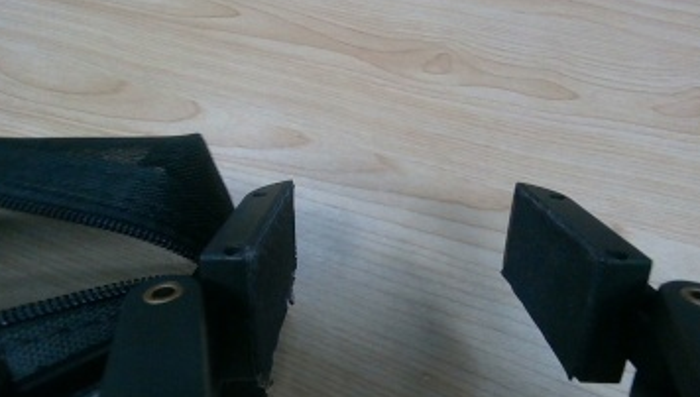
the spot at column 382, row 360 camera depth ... 4.9 inches
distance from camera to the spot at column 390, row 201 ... 6.0 inches
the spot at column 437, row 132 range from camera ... 6.6 inches
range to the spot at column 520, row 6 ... 8.0 inches
